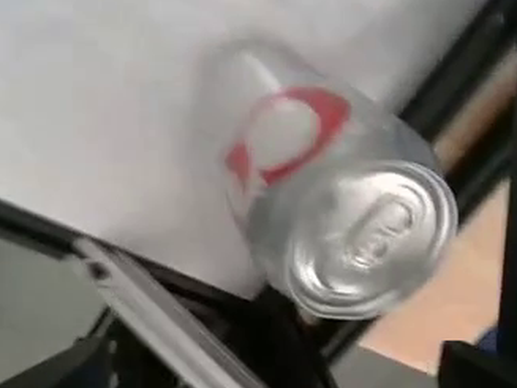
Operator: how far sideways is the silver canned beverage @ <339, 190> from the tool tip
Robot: 0.019 m right.
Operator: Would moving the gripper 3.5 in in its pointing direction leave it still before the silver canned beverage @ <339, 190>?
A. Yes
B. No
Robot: B.
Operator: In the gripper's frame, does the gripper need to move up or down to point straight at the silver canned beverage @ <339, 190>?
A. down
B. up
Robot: B.
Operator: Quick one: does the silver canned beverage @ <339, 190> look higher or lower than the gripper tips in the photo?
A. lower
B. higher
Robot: B.
